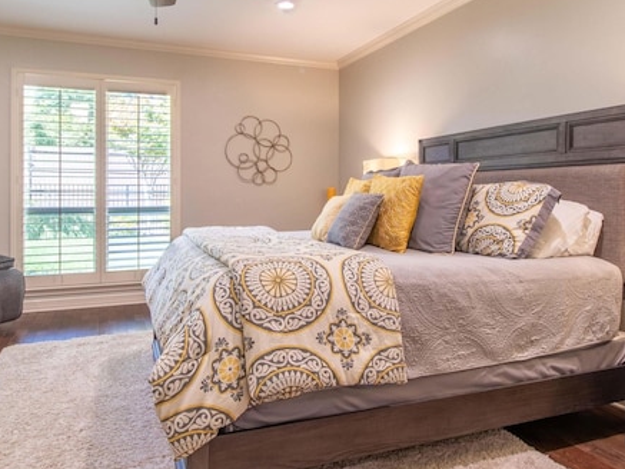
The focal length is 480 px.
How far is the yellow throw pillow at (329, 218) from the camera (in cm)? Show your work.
Opposite edges: (340, 195), (314, 239)
Real size: about 31.2 cm
Size in the image = sqrt((340 - 314)^2 + (239 - 195)^2) = 51 px
Depth = focal length * real size / size in the image = 480 * 31.2 / 51 = 293.6 cm
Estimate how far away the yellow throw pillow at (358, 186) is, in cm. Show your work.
Opposite edges: (345, 186), (370, 186)
Real size: about 16.7 cm
Size in the image = 370 - 345 = 25 px
Depth = focal length * real size / size in the image = 480 * 16.7 / 25 = 320.6 cm
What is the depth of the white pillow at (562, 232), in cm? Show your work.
Opposite edges: (529, 257), (602, 214)
Real size: about 42.1 cm
Size in the image = sqrt((602 - 529)^2 + (257 - 214)^2) = 85 px
Depth = focal length * real size / size in the image = 480 * 42.1 / 85 = 237.7 cm
